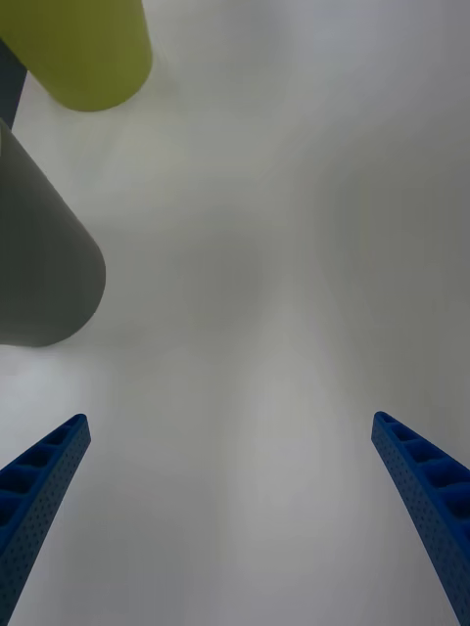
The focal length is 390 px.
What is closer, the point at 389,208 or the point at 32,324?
the point at 32,324

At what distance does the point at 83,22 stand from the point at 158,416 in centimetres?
41.8

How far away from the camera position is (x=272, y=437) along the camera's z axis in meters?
0.39

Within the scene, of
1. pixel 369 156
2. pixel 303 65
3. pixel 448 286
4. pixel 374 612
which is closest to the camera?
pixel 374 612

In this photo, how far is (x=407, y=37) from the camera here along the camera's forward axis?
1.620ft

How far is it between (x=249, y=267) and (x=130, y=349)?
0.534 feet

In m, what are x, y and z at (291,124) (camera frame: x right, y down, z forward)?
(0.072, -0.239, 0.480)

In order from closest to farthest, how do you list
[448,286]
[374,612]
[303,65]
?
[374,612], [448,286], [303,65]

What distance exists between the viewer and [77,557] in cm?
38.6

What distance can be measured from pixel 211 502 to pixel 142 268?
267mm

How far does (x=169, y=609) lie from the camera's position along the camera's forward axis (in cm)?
36.4

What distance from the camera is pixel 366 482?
371mm

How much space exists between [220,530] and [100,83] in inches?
20.95

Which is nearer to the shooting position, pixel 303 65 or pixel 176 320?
pixel 176 320

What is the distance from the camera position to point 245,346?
1.367 feet

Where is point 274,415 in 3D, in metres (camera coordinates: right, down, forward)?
(0.042, 0.103, 0.395)

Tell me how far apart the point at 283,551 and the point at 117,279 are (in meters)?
0.34

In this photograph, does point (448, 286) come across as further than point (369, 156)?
No

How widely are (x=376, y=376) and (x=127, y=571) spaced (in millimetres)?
316

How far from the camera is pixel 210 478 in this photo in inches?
15.27

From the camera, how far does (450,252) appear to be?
41.9 cm

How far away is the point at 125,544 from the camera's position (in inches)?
15.08

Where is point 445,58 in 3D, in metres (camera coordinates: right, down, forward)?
(0.267, -0.325, 0.481)
